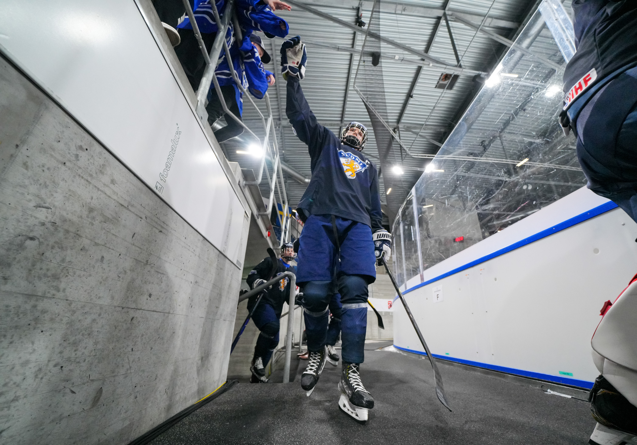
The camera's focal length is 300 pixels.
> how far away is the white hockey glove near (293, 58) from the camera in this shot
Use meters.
Approximately 1.987 m.
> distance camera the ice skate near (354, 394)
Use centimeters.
That's 142.2 cm.
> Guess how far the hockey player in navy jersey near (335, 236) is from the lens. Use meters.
I'd estimate 1.801 m.
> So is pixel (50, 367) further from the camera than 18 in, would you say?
yes
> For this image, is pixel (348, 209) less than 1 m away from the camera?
no
